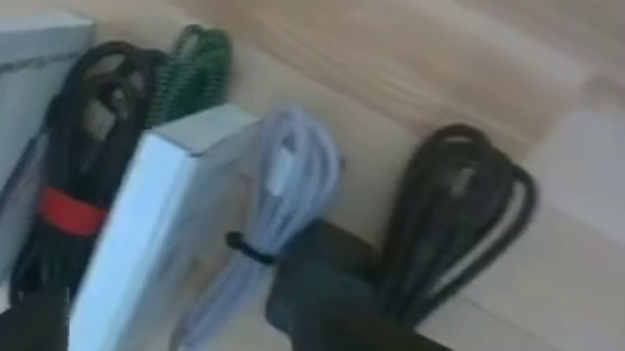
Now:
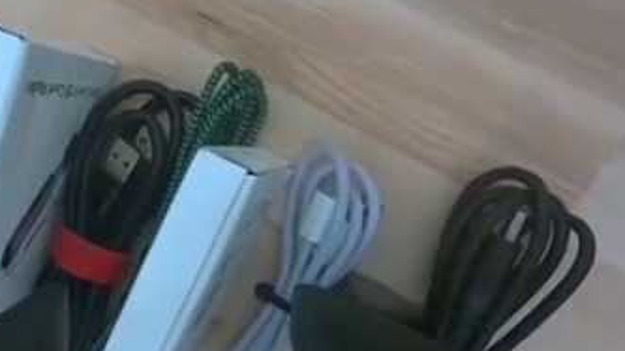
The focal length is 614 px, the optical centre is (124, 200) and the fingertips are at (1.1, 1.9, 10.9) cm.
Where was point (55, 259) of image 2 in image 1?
[42, 215]
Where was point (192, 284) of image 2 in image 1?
[146, 251]
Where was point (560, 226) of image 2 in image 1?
[505, 180]
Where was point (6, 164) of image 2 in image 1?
out of view
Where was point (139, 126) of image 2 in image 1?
[113, 88]
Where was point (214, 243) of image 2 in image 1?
[162, 217]
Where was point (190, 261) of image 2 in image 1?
[143, 232]
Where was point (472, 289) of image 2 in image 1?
[422, 239]
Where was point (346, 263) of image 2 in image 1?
[307, 215]
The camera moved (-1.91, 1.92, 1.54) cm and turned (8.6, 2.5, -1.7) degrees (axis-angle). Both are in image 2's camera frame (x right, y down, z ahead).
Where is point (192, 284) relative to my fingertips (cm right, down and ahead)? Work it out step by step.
Match in image 1: (146, 251)
Lens distortion: small
With the camera's turn undone = (146, 251) rotated by (-8.6, -2.5, 1.7) degrees = (116, 346)
Disparity in x = 116 - 192 = -76 px
Pixels from centre = 116 - 124 = -8 px
Depth = (focal length * move right - pixels from centre * move ahead) / disparity = (614 * (-1.91) - (-8) * 1.54) / (-76) = (-1172.74 - (-12.32)) / (-76) = -1160.42 / (-76) = 15.3 cm
Right of the camera = (x - centre x) * depth / focal length = (192 - 124) * 15.3 / 614 = 1.7 cm
Down from the camera = (y - centre y) * depth / focal length = (284 - 200) * 15.3 / 614 = 2.1 cm
From the fingertips = (right, down, depth) - fingertips = (1.7, 2.1, 15.3) - (1.1, 1.9, 10.9) = (0.6, 0.2, 4.4) cm
Would the fingertips close on that exact spot? no
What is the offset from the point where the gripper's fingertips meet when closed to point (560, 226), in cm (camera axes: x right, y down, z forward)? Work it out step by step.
Match in image 1: (505, 180)
Lens distortion: small
With the camera's turn undone = (505, 180) rotated by (-8.6, -2.5, 1.7) degrees = (471, 283)
Disparity in x = 471 - 560 = -89 px
Pixels from centre = 471 - 124 = 347 px
Depth = (focal length * move right - pixels from centre * move ahead) / disparity = (614 * (-1.91) - 347 * 1.54) / (-89) = (-1172.74 - 534.38) / (-89) = -1707.12 / (-89) = 19.2 cm
Right of the camera = (x - centre x) * depth / focal length = (560 - 124) * 19.2 / 614 = 13.6 cm
Down from the camera = (y - centre y) * depth / focal length = (226 - 200) * 19.2 / 614 = 0.8 cm
From the fingertips = (right, down, depth) - fingertips = (13.6, 0.8, 19.2) - (1.1, 1.9, 10.9) = (12.5, -1.1, 8.3) cm
Would the fingertips close on that exact spot? no
